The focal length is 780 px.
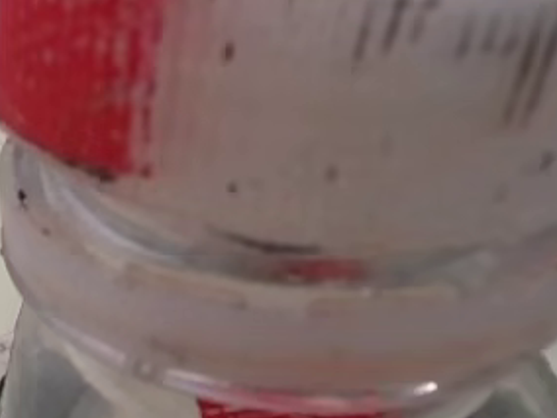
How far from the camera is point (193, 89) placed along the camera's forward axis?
10.2 centimetres

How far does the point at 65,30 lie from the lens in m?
0.102

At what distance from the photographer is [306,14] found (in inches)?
4.29

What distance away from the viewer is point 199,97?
0.102 m

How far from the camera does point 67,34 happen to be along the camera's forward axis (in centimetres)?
10.2

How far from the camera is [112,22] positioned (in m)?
0.100
